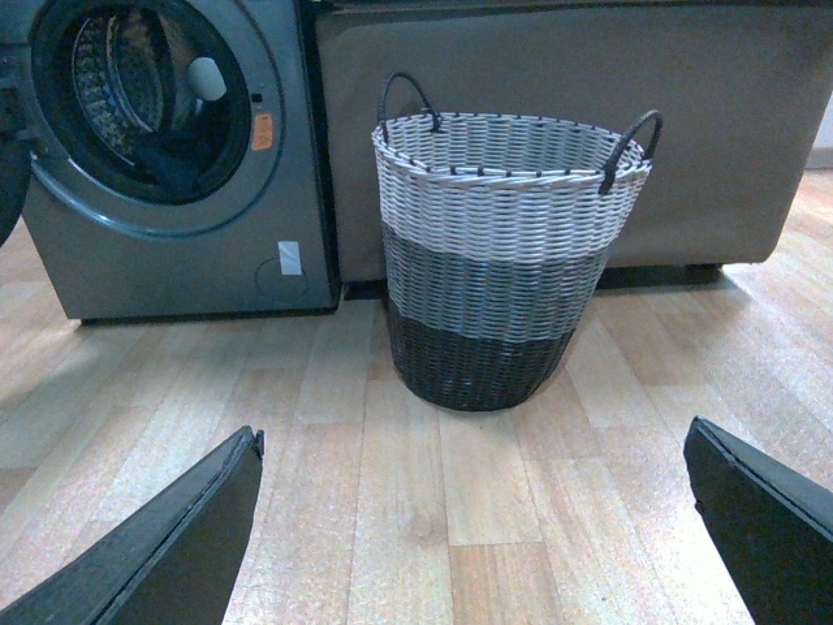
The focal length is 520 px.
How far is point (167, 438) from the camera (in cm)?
82.8
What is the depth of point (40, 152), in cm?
88.3
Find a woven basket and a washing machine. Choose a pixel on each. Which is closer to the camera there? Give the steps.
Woven basket: at (508, 207), depth ≈ 68.7 cm
Washing machine: at (229, 215), depth ≈ 96.8 cm
Depths: 68.7 < 96.8
Answer: woven basket
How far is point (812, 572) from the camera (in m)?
0.070
